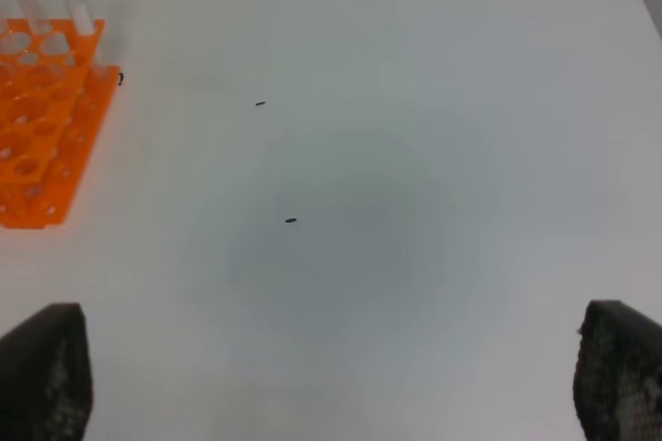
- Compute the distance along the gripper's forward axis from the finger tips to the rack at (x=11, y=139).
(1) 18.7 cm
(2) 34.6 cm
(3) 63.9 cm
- 2
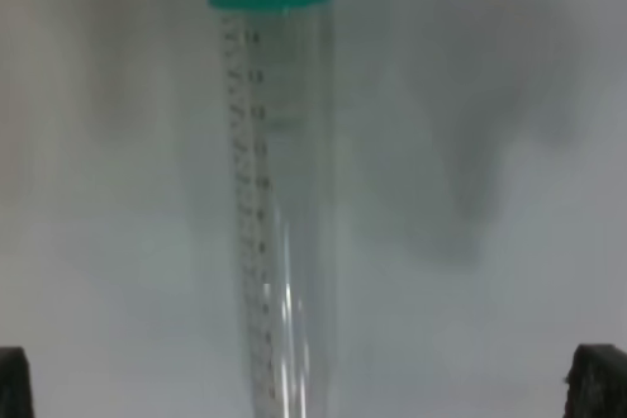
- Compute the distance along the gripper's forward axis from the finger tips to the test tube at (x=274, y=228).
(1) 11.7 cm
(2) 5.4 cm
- 2
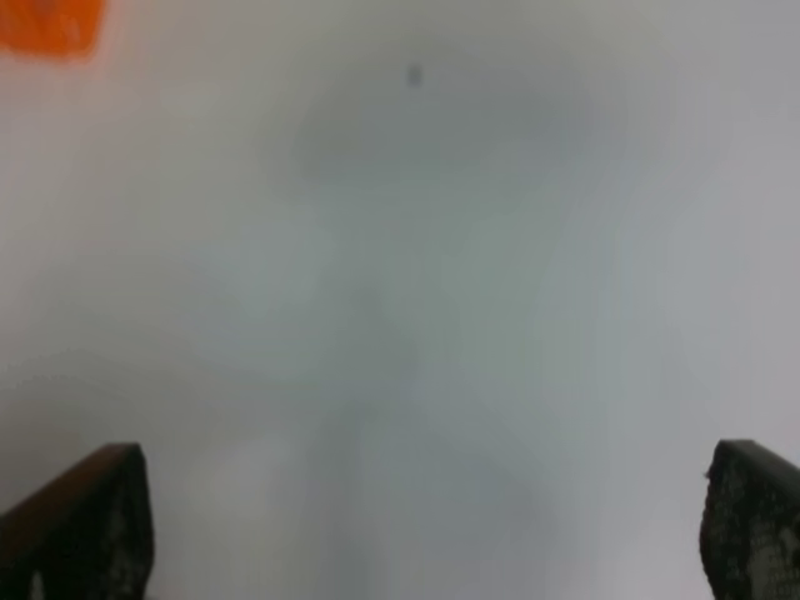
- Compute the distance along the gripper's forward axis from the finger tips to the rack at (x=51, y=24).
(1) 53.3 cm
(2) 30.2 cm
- 2
